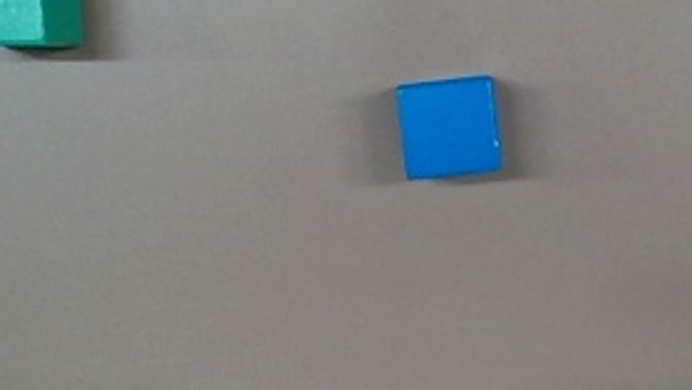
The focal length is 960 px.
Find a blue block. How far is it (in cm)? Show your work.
Location: (452, 113)
Edges: (403, 133), (497, 122)
Size in pixels = √((497 − 403)² + (133 − 122)²) = 95 px
Physical size ≈ 4.9 cm
Distance from the camera = focal length × physical size ÷ size in pixels = 960 × 4.9 ÷ 95 = 49.5 cm
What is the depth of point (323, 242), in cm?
56.4
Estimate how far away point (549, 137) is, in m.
0.548
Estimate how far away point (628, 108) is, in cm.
54.4
